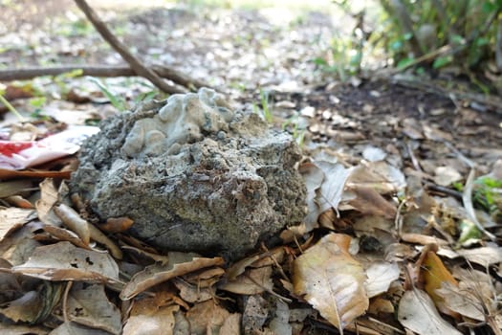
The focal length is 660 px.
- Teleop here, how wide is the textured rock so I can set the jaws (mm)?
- about 136 mm
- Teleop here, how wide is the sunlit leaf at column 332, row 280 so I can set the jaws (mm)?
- about 41 mm
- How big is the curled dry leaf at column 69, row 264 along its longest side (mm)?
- about 60 mm
